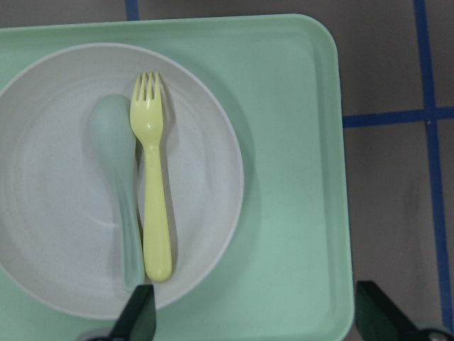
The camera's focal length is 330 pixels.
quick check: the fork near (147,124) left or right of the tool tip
left
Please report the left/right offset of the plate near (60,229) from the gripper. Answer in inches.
left by 5.7in
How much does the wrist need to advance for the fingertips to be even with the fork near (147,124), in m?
~0.093m
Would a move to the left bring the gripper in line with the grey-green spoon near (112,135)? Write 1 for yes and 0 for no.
1
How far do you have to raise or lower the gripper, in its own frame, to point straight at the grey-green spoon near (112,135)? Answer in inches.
up by 3.0in
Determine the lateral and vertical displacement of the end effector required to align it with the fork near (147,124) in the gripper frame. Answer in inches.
left by 2.9in and up by 3.3in
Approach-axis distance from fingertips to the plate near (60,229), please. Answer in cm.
~9.7cm
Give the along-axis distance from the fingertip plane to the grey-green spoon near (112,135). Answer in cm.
~9.5cm
